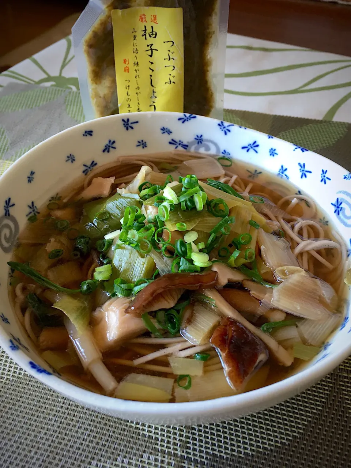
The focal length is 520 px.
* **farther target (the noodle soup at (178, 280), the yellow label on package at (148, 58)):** yellow label on package
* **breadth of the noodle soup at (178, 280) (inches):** 7
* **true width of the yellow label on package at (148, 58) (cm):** 4
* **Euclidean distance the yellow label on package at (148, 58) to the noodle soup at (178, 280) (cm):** 16
